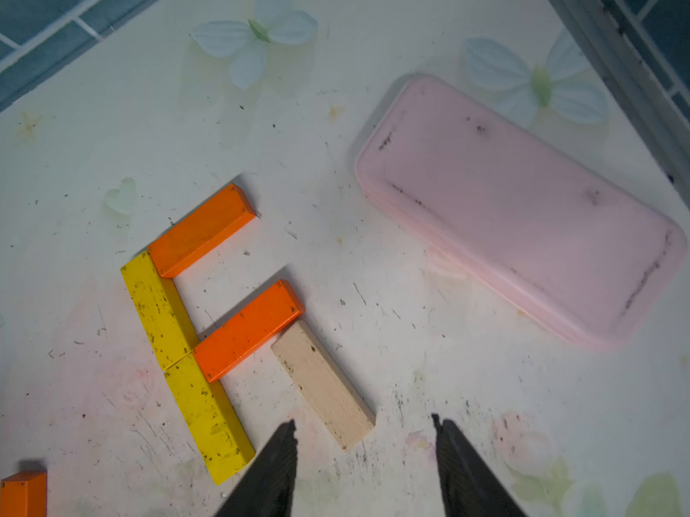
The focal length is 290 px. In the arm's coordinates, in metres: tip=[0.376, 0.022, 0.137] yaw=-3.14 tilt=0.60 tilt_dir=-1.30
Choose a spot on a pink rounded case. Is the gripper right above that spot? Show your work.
Pink rounded case: pixel (519, 210)
Spot straight below the gripper: (390, 360)
Error right in the image ≈ 0.083 m
Error up in the image ≈ 0.094 m
Image right, in the arm's axes = (cos(yaw), sin(yaw)) = (cos(-3.14), sin(-3.14)) = (-1.000, -0.002)
Image up, in the arm's axes = (-sin(yaw), cos(yaw)) = (0.002, -1.000)
Move = error right × image right + error up × image up = 0.083 × (-1.000, -0.002) + 0.094 × (0.002, -1.000) = (-0.083, -0.094) m
Goal = tip + move = (0.376, 0.022) + (-0.083, -0.094) = (0.293, -0.072) m
Length of the move = √((-0.083)² + (-0.094)²) = 0.125 m
Lined up (within 0.02 m)? 0.125 ≥ 0.02, so no
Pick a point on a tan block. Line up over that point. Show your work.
Tan block: pixel (321, 384)
Spot straight below the gripper: (390, 360)
Error right in the image ≈ -0.049 m
Error up in the image ≈ -0.015 m
Image right, in the arm's axes = (cos(yaw), sin(yaw)) = (cos(-3.14), sin(-3.14)) = (-1.000, -0.002)
Image up, in the arm's axes = (-sin(yaw), cos(yaw)) = (0.002, -1.000)
Move = error right × image right + error up × image up = -0.049 × (-1.000, -0.002) + (-0.015) × (0.002, -1.000) = (0.049, 0.015) m
Goal = tip + move = (0.376, 0.022) + (0.049, 0.015) = (0.425, 0.037) m
Length of the move = √(0.049² + 0.015²) = 0.051 m
Lined up already (within 0.02 m)? 0.051 ≥ 0.02, so no
